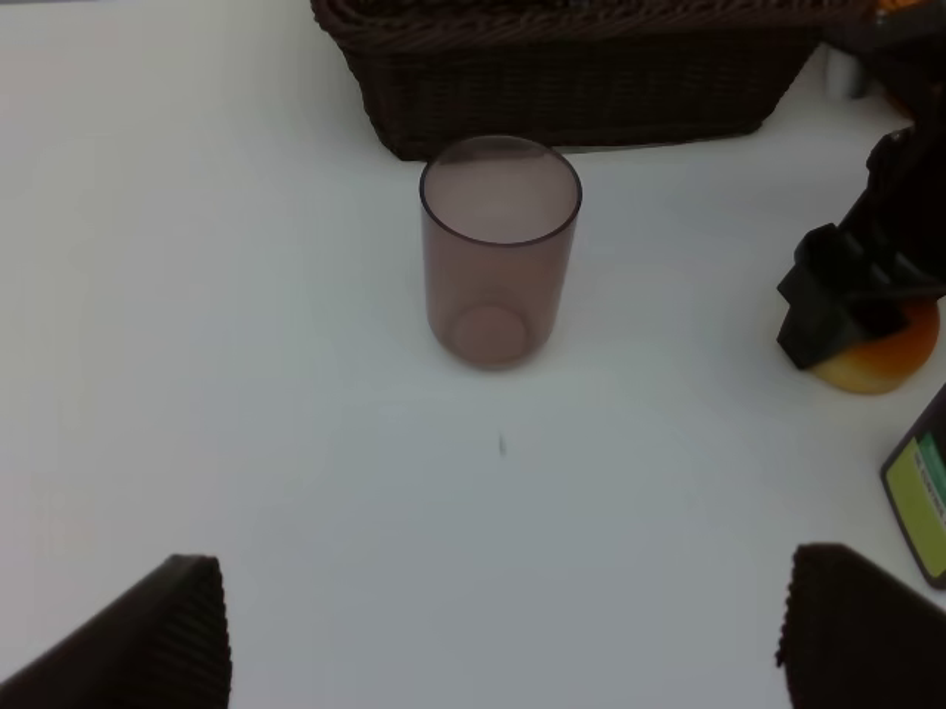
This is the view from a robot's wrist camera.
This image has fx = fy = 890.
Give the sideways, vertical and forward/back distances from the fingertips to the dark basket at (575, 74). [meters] right: 0.049, up: 0.028, forward: 0.397
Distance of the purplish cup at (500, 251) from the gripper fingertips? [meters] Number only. 0.241
